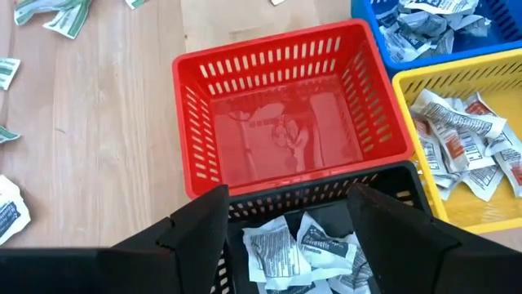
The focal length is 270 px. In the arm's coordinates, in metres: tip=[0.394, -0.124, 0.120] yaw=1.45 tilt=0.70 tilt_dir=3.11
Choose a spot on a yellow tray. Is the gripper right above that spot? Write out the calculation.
Yellow tray: at (488, 73)
Going straight down, the gripper lands at: (285, 216)
Gap right in the picture ≈ 0.158 m
Gap up in the picture ≈ 0.103 m
Picture right, in the arm's axes = (cos(yaw), sin(yaw)) = (cos(1.45), sin(1.45)) = (0.121, 0.993)
Picture up, in the arm's axes = (-sin(yaw), cos(yaw)) = (-0.993, 0.121)
Move = gap right × picture right + gap up × picture up = 0.158 × (0.121, 0.993) + 0.103 × (-0.993, 0.121) = (-0.083, 0.169) m
Goal = tip + move = (0.394, -0.124) + (-0.083, 0.169) = (0.311, 0.045) m
Length of the move = √((-0.083)² + 0.169²) = 0.188 m
Lined up (within 0.02 m)? 0.188 ≥ 0.02, so no
